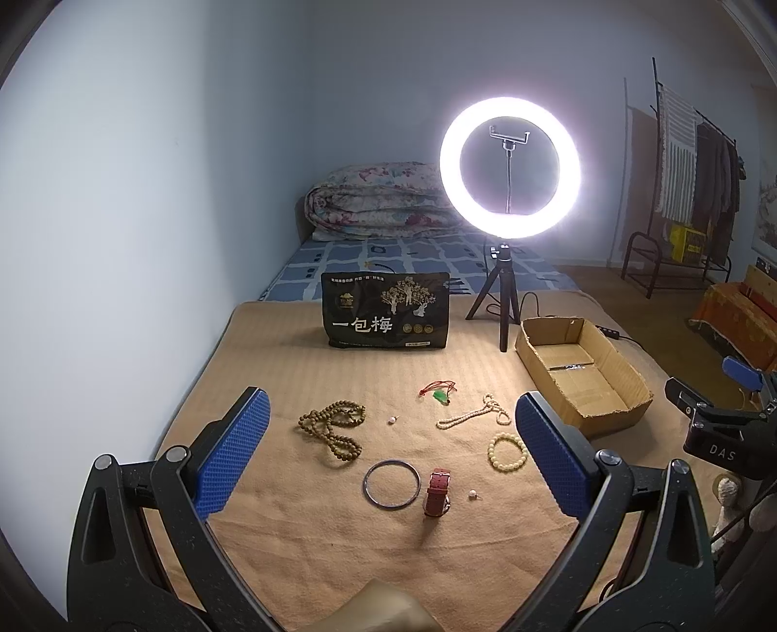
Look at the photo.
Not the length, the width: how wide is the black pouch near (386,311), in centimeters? That'd be about 14.3 centimeters.
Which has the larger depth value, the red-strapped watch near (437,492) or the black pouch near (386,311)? The black pouch.
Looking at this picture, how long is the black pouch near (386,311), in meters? 0.235 meters, roughly.
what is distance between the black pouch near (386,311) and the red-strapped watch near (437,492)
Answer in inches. Looks like 13.6 inches.
